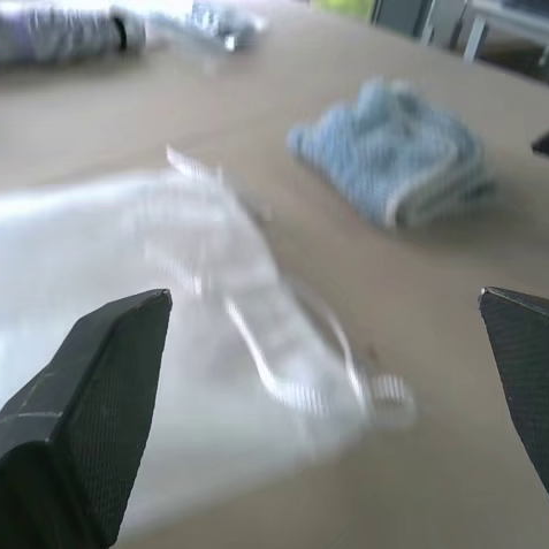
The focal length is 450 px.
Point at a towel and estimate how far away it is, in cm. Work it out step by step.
Location: (403, 160)
Edges: (341, 105), (460, 212)
Apparent size = √((460 - 341)² + (212 - 105)²) = 160 px
Physical size ≈ 11.4 cm
Distance = focal length · physical size / apparent size = 450 · 11.4 / 160 = 32.1 cm
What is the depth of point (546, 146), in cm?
31.2
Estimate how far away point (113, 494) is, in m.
0.069
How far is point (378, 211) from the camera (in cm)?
28.4
